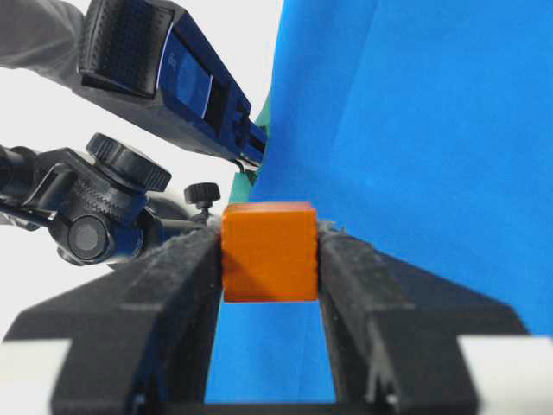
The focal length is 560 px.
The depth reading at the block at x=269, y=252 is 0.133 m.
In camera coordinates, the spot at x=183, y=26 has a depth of 0.179 m.
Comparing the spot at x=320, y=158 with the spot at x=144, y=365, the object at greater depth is the spot at x=320, y=158.
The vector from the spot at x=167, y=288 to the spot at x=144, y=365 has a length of 0.022 m.
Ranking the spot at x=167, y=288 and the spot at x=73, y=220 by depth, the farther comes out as the spot at x=73, y=220.
